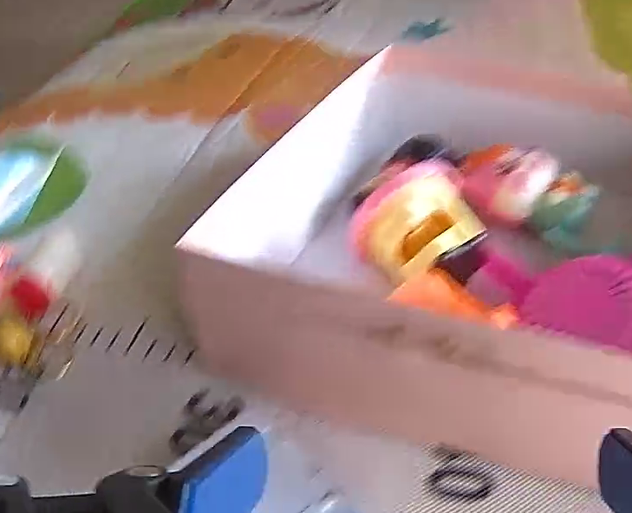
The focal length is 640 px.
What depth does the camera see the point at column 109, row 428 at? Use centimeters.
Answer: About 25.3 centimeters from the camera.
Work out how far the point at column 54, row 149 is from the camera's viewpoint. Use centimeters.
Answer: Roughly 44.1 centimeters.
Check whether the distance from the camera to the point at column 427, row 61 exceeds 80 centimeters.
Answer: no
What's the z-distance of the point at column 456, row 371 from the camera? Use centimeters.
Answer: 20.2 centimeters, roughly.
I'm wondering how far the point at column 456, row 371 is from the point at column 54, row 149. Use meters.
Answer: I get 0.356 meters.
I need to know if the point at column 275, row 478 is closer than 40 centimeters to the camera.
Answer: yes
